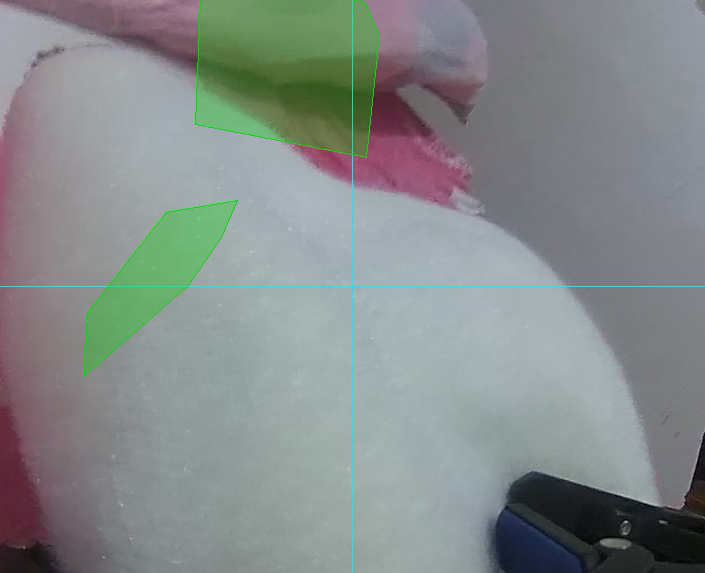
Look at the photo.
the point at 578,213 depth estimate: 1.47 m
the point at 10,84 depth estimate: 0.29 m
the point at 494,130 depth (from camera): 1.68 m
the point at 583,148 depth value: 1.48 m
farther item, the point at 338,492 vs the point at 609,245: the point at 609,245
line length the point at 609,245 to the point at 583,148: 0.30 m
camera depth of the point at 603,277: 1.40 m
